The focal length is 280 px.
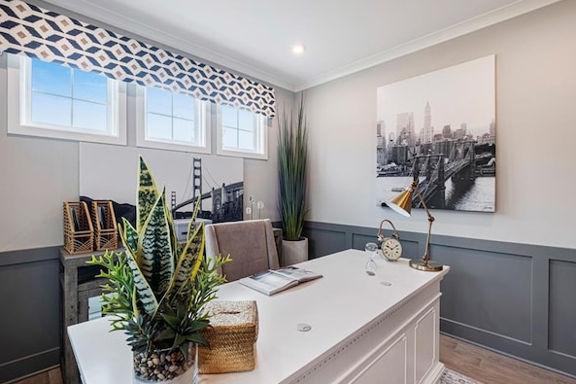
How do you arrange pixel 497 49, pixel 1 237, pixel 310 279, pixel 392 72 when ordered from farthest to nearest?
pixel 392 72, pixel 497 49, pixel 1 237, pixel 310 279

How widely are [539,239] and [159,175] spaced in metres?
3.03

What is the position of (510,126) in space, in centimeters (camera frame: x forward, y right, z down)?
(215, 170, -50)

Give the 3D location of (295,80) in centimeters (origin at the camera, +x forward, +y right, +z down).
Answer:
(355, 10, -141)

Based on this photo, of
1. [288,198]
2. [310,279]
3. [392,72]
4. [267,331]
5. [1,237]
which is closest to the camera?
[267,331]

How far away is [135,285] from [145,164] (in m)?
0.27

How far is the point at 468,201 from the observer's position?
2305mm

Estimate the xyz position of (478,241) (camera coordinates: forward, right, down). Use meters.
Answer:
(2.30, 1.55, 0.40)

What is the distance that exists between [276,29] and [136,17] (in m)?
1.12

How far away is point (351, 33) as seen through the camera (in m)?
2.44

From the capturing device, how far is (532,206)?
6.76 feet

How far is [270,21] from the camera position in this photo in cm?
227

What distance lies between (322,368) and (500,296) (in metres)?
2.04

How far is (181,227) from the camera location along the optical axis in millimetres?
2443

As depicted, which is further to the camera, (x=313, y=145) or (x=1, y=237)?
(x=313, y=145)

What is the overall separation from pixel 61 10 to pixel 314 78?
2.41 metres

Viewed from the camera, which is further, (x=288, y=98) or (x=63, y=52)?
(x=288, y=98)

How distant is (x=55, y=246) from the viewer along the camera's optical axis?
2038mm

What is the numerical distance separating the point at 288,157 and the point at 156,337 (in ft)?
9.65

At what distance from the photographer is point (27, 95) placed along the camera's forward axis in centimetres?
194

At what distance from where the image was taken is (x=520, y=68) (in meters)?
2.10

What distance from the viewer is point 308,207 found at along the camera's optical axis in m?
3.61

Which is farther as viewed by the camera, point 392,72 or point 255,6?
point 392,72
